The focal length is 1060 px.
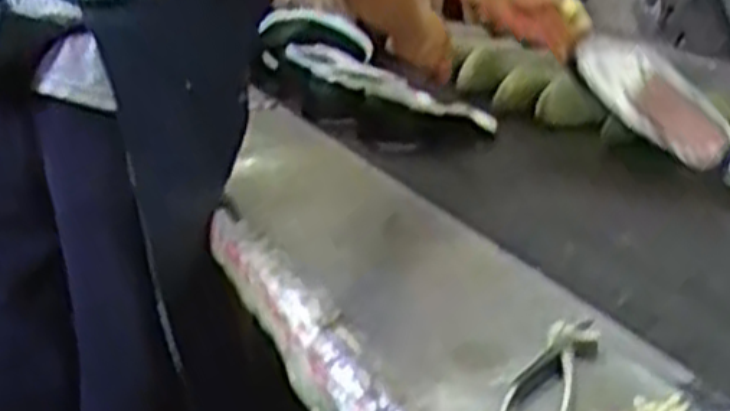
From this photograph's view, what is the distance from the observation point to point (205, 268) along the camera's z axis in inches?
48.25

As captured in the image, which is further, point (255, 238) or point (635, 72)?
point (635, 72)

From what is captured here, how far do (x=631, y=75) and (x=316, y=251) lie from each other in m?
0.507

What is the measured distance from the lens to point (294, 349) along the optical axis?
2.970 feet

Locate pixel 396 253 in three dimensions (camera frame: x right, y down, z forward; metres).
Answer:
(0.033, 0.050, 1.107)

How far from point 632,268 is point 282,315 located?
1.338 feet

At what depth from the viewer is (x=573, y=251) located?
1139 mm

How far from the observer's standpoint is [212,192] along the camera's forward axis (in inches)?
46.33

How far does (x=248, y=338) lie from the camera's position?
55.68 inches

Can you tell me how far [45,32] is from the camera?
98.4cm

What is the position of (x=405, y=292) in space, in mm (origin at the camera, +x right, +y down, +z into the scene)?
(37, 79, 972)

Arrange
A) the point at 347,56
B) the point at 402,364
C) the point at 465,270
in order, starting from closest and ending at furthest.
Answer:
the point at 402,364 < the point at 465,270 < the point at 347,56

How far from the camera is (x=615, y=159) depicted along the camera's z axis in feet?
5.149

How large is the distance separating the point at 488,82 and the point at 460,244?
0.816 meters

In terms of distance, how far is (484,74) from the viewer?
1.813 meters

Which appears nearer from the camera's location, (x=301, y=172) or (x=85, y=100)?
(x=85, y=100)

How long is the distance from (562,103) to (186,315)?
657mm

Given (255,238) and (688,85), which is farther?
(688,85)

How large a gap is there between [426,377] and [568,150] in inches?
32.39

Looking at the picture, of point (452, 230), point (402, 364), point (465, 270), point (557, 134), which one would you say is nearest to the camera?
point (402, 364)

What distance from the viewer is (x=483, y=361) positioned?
81.0 centimetres

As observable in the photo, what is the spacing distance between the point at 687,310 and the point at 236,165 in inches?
20.16

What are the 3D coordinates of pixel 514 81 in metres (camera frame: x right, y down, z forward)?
(0.236, -0.195, 1.681)
